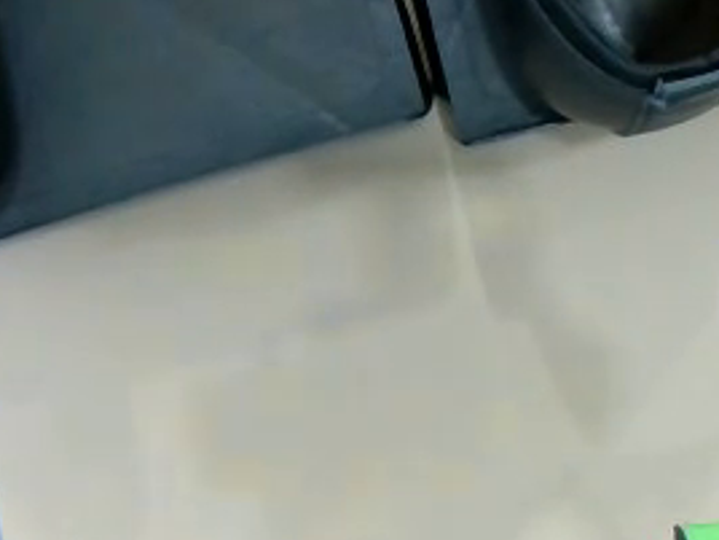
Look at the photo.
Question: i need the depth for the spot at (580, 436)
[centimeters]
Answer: 38.0 cm

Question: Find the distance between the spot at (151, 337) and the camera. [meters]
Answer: 0.401 m

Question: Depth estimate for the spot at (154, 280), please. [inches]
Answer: 15.7 in

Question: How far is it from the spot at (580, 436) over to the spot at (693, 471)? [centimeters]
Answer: 5.0 cm

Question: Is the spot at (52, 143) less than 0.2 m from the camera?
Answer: no

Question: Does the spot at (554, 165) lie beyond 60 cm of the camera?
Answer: no

